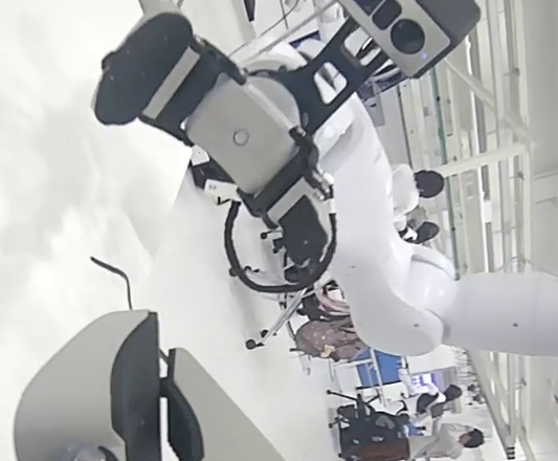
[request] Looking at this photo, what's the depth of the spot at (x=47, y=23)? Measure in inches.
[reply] 16.8
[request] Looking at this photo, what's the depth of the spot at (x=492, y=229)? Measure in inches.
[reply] 260.6
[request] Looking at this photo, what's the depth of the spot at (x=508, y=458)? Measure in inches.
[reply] 237.6
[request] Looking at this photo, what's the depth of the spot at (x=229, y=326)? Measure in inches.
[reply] 125.6
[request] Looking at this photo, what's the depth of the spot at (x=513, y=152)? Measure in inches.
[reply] 250.6
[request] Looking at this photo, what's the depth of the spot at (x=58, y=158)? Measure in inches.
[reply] 14.9
